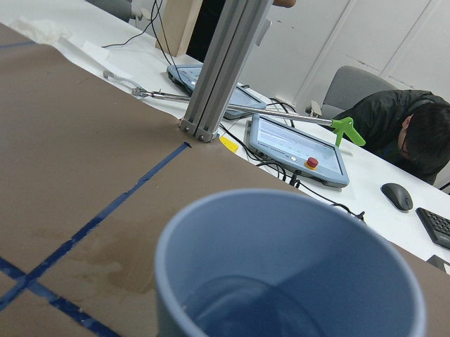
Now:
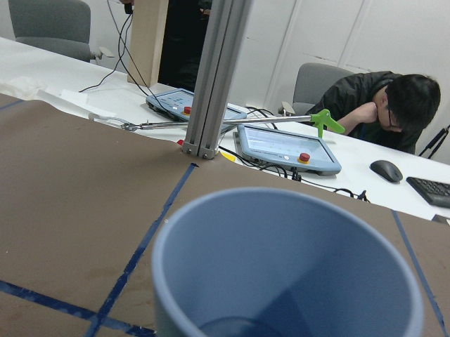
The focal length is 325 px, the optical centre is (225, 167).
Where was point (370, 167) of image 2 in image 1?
[381, 188]
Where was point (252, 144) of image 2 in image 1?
[261, 136]
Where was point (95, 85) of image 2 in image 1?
[121, 43]
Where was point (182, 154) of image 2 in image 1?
[178, 130]
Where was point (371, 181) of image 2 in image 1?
[377, 203]
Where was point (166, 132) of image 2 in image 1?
[175, 105]
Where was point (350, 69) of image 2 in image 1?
[392, 81]
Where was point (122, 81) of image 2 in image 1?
[150, 45]
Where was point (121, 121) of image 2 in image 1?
[135, 84]
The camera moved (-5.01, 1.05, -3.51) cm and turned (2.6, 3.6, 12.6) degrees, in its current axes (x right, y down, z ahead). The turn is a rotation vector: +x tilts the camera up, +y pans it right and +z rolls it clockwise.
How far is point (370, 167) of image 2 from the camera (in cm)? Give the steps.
In image 1: (381, 188)
Lens distortion: small
Without the rotation = (381, 188) rotated by (-2.6, -3.6, -12.6) degrees = (359, 170)
Shift in x = 359 − 370 = -11 px
Pixels from centre = 359 − 225 = 134 px
Depth = (focal length × move right − pixels from centre × move ahead) ÷ shift = (325 × (-5.01) − 134 × (-3.51)) ÷ (-11) = (-1628.25 − (-470.34)) ÷ (-11) = -1157.91 ÷ (-11) = 105.3 cm
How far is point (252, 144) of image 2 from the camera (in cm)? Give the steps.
In image 1: (261, 136)
Lens distortion: small
Without the rotation = (261, 136) rotated by (-2.6, -3.6, -12.6) degrees = (235, 146)
Shift in x = 235 − 252 = -17 px
Pixels from centre = 235 − 225 = 10 px
Depth = (focal length × move right − pixels from centre × move ahead) ÷ shift = (325 × (-5.01) − 10 × (-3.51)) ÷ (-17) = (-1628.25 − (-35.1)) ÷ (-17) = -1593.15 ÷ (-17) = 93.7 cm
